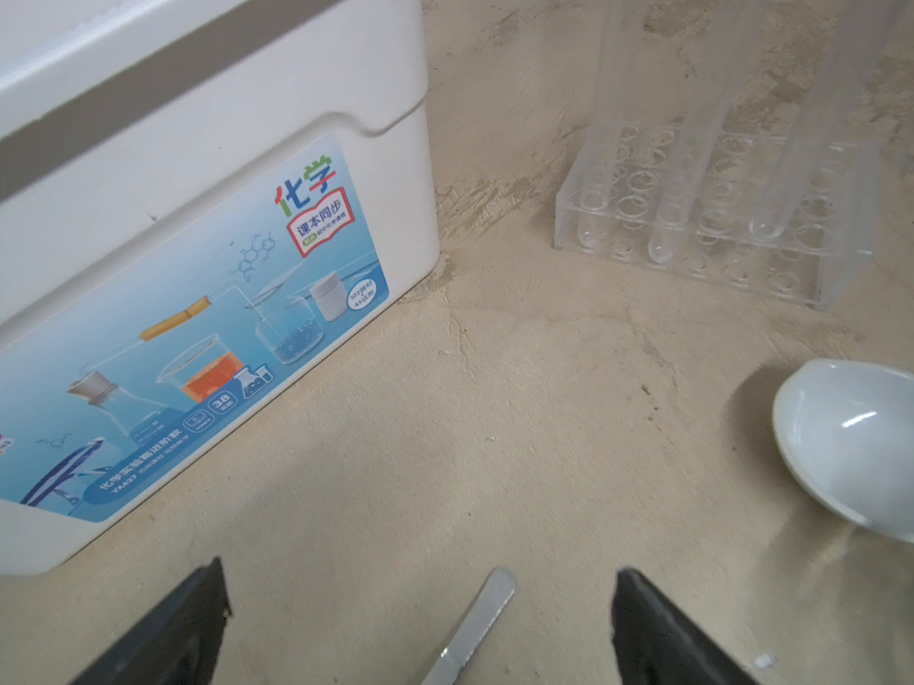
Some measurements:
(1) Advance the TCP 100 mm along its approach direction: would it remain short of the small white bowl seen at (x=889, y=448)? Reply YES or NO.
Solution: NO
(2) left or right for the small white bowl seen at (x=889, y=448)
Tell me briefly.
Solution: Easy: right.
